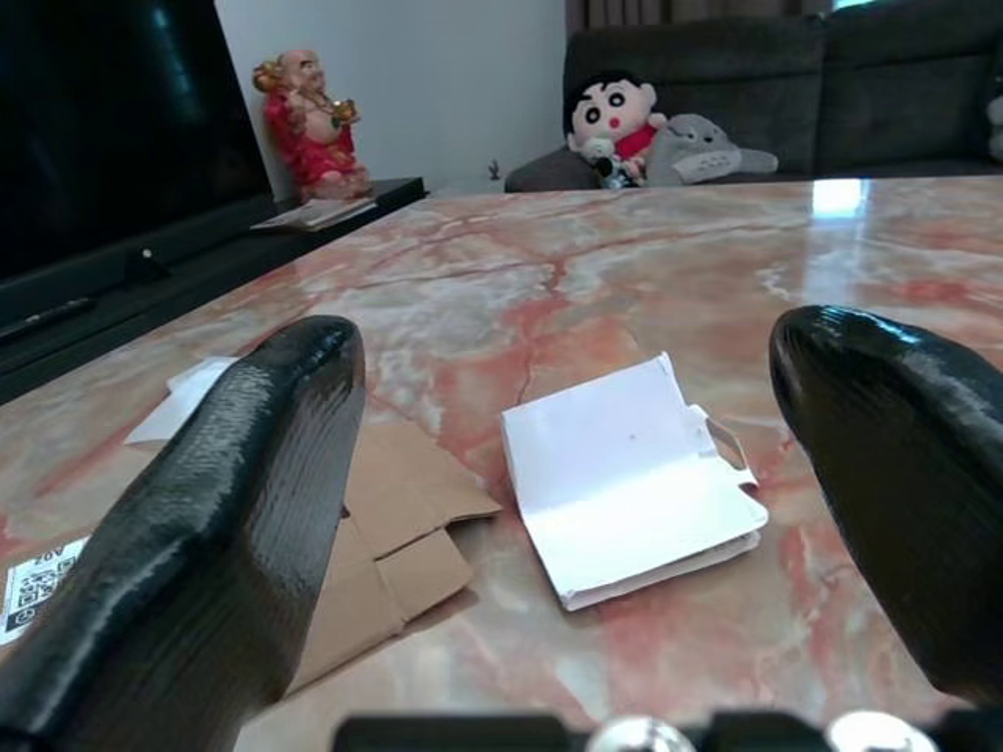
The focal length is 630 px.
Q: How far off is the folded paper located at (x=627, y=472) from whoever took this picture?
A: 27.8 centimetres
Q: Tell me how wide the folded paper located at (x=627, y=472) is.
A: 9.3 centimetres
